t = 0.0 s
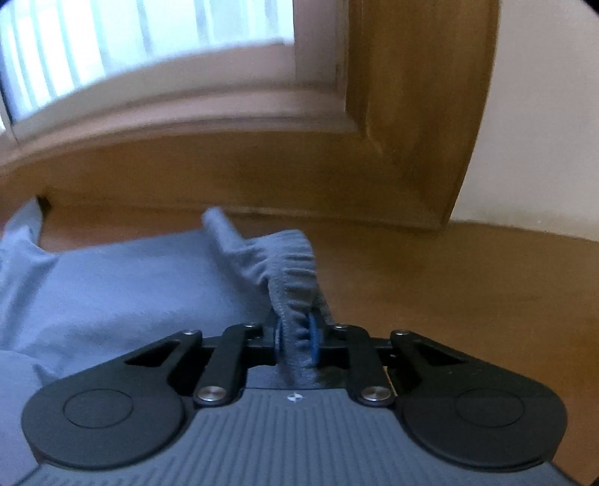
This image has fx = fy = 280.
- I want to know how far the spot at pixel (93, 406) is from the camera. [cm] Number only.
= 4.4
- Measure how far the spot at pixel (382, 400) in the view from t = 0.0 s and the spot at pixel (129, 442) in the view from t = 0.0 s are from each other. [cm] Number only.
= 5.4
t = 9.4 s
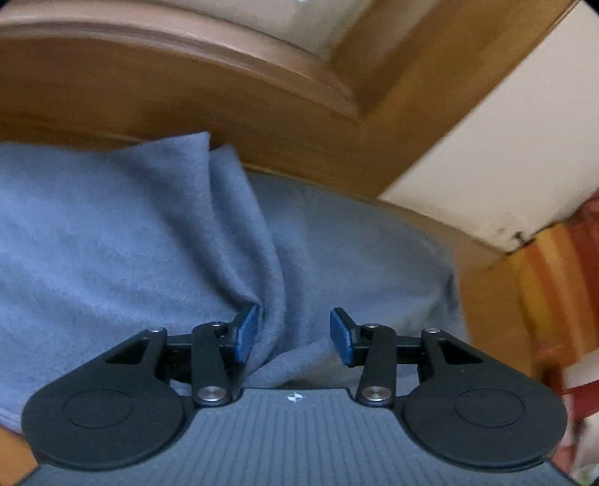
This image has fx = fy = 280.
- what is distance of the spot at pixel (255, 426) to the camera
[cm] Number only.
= 4.7
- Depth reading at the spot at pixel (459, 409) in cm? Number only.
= 4.6
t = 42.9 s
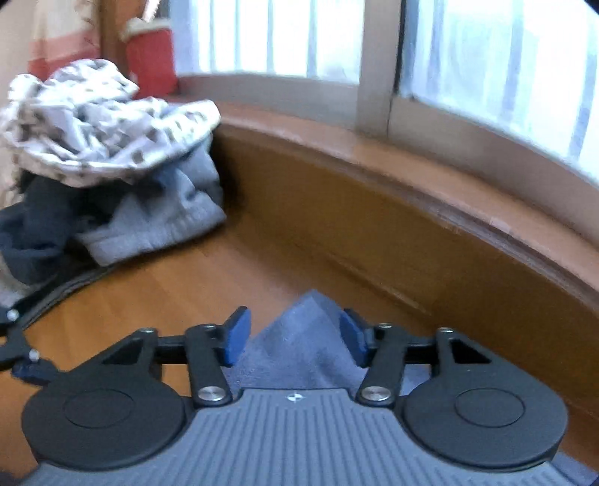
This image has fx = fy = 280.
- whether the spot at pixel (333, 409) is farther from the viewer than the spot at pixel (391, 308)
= No.
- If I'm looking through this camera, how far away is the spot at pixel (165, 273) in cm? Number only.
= 29.0
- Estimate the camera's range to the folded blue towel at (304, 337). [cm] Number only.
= 22.5
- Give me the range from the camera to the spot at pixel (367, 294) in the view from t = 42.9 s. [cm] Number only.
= 26.7
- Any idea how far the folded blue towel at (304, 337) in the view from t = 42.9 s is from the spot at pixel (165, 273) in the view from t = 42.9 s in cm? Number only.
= 17.3
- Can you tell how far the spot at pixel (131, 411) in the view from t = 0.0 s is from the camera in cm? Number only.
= 4.6
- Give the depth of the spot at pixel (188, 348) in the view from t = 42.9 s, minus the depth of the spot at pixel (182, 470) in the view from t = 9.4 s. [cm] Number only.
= 4.4
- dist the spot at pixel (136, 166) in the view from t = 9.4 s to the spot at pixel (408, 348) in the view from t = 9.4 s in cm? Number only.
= 17.8
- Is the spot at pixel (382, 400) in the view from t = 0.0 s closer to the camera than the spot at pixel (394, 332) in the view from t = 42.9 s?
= Yes.
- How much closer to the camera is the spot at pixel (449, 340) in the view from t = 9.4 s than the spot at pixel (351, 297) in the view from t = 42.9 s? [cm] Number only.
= 18.7
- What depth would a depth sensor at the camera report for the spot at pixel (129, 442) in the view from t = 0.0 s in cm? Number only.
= 3.7
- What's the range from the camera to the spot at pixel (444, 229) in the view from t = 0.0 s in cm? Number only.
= 23.7
